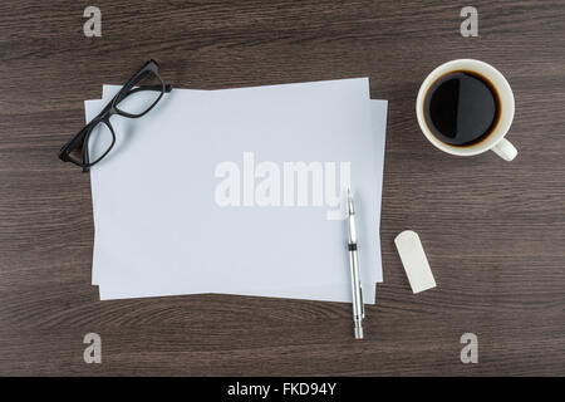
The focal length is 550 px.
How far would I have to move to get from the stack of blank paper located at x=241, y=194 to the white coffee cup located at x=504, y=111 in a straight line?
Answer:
26.8 centimeters
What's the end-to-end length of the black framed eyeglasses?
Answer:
13.5 centimeters
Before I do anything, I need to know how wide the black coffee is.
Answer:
7.2 centimeters
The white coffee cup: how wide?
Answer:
9.0 centimeters
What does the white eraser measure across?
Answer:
2.5 centimeters
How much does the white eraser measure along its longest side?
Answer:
6.3 centimeters
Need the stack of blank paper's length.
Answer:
30.2 centimeters
